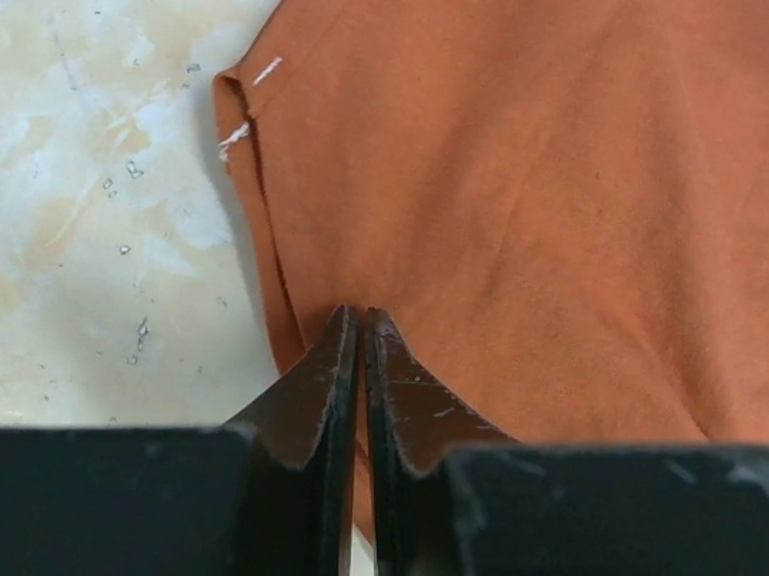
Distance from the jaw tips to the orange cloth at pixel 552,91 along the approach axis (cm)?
around 5.2 cm
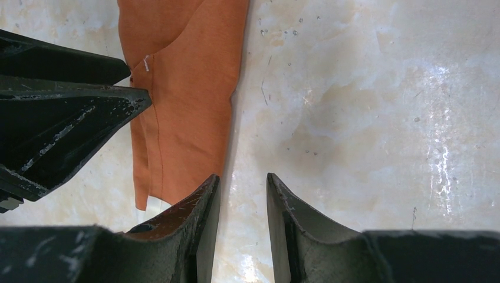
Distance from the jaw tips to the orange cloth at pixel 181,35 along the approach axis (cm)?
around 9.3 cm
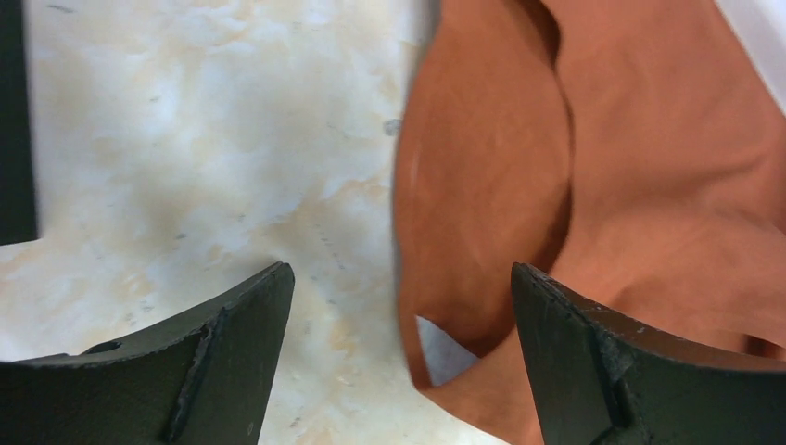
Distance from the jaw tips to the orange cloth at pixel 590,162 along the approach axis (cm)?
around 5.4 cm
